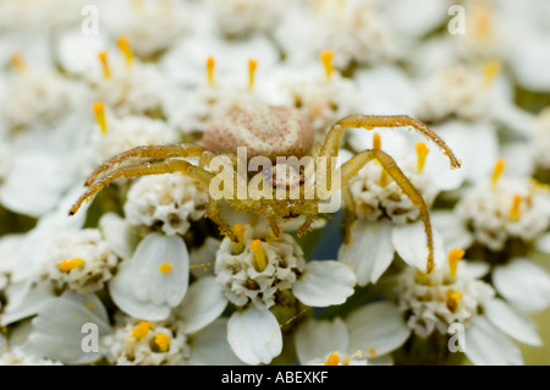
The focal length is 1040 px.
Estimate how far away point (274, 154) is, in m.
0.032
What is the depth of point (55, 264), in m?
0.031
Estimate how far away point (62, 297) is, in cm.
3.1
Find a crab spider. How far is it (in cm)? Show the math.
Location: (268, 146)
Edges: (103, 164), (458, 164)
Size in the image = 458 − 103 = 355 px
Real size ≈ 1.1 cm
Distance = focal length × real size ÷ size in the image = 1040 × 1.1 ÷ 355 = 3.2 cm
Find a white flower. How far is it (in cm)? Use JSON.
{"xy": [394, 212], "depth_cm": 3.2}
